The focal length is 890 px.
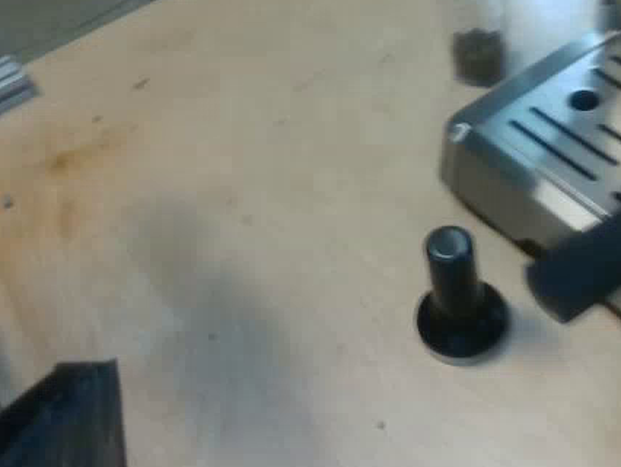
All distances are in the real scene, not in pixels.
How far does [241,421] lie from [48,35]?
189.3 centimetres

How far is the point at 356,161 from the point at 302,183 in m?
0.038

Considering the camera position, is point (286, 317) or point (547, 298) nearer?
point (547, 298)

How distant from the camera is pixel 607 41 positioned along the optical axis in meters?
0.522

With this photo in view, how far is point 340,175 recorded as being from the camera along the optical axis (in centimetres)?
57.6

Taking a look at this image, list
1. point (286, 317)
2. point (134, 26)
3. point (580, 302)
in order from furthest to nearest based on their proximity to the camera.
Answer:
point (134, 26), point (286, 317), point (580, 302)

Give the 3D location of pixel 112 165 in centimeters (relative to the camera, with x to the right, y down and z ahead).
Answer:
(-13.7, -4.8, 63.3)

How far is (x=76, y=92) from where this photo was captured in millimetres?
703

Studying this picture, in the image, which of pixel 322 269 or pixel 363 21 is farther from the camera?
pixel 363 21

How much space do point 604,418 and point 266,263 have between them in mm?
215

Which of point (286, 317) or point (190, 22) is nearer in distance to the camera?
point (286, 317)

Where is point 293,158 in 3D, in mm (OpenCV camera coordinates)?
(-11, -50, 598)

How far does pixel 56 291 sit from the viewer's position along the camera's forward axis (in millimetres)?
562

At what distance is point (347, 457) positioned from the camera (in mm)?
441

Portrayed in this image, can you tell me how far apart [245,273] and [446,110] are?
180 millimetres

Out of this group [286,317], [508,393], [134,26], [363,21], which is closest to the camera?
[508,393]

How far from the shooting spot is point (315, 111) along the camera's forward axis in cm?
62.6

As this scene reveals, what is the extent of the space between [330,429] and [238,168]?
0.215m

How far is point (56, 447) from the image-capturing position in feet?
0.299

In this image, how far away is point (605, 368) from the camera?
1.444 feet

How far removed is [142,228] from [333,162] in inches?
5.13

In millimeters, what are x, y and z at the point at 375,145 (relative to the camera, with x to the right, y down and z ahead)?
(43, -59, 588)

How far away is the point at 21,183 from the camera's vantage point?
64.3 centimetres
